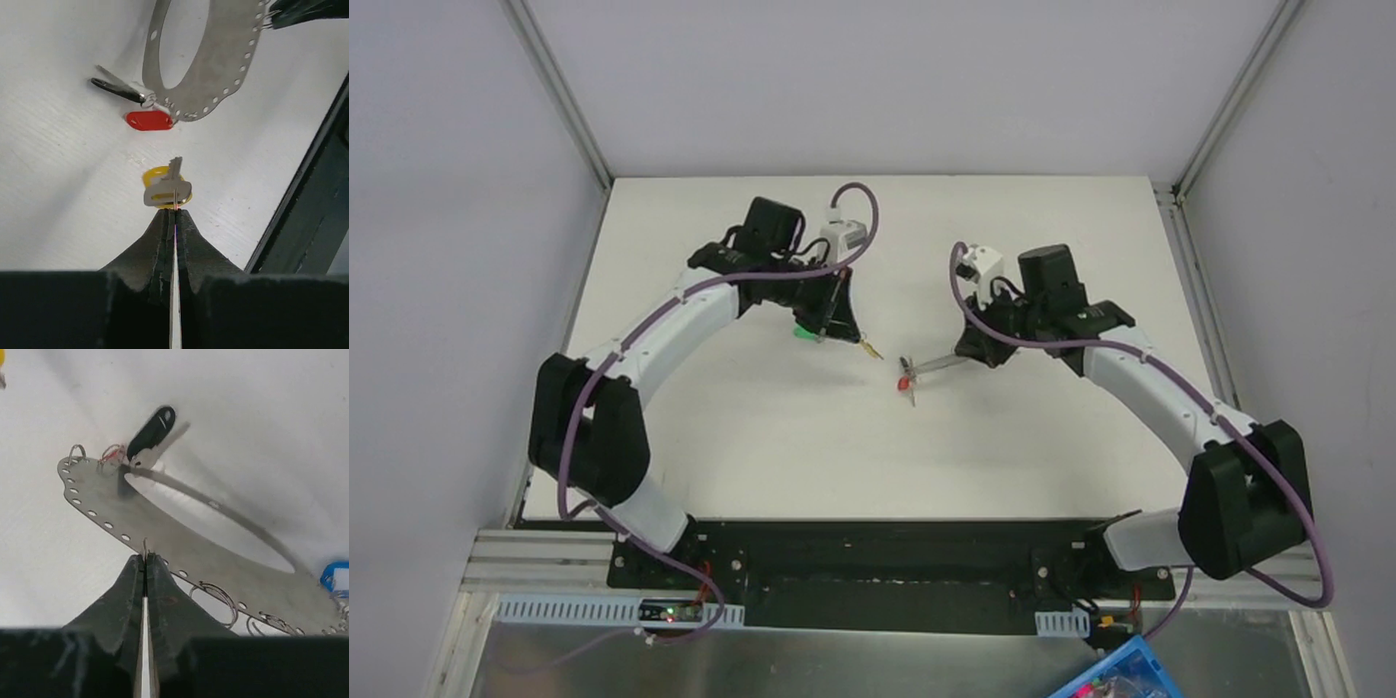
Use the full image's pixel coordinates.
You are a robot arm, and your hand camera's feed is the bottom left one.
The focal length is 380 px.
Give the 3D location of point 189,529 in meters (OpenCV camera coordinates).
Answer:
(0.010, 0.004, 0.271)

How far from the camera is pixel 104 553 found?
282 millimetres

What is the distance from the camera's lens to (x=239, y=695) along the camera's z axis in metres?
0.03

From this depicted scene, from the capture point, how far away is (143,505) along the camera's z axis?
0.884ft

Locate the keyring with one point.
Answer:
[105, 502]

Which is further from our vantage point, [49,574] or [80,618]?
[49,574]

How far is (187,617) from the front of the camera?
0.280 feet

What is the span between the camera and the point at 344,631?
0.25m

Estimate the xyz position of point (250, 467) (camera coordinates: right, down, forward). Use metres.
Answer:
(0.052, -0.039, 0.266)

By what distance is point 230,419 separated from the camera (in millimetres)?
268

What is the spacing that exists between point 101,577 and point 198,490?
0.10 metres

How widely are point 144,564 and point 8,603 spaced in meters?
0.21

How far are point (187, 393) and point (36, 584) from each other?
0.605 feet

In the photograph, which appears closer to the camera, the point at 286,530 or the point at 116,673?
the point at 116,673

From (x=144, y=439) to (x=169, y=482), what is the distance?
0.119ft

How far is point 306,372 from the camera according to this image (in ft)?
0.85

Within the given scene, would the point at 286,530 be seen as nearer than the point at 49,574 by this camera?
Yes

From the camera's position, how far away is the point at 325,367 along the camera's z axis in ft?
0.85
